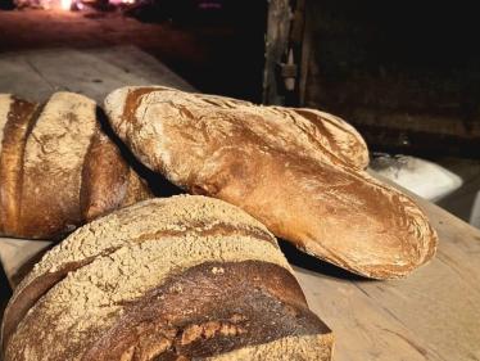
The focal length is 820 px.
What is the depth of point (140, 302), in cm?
64.1
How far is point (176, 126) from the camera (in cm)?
81.8
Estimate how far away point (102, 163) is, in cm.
86.8
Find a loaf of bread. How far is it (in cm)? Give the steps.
Position in the image: (277, 174)
Opposite edges: (111, 94), (434, 248)
Size in pixels = √((434 − 111)² + (248 − 94)²) = 358 px
Real size ≈ 35.0 cm
Depth = focal length × real size ÷ size in pixels = 820 × 35.0 ÷ 358 = 80.2 cm
